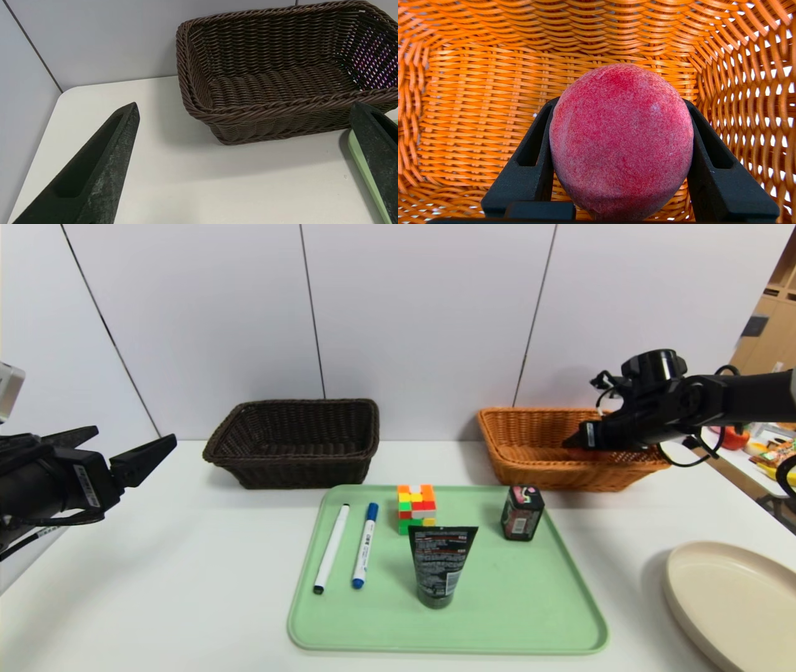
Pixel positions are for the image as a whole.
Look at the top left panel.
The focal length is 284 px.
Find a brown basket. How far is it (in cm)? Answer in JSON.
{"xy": [304, 105], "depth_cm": 29.6}
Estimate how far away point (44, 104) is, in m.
0.444
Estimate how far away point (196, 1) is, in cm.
40.4
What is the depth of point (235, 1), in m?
0.410
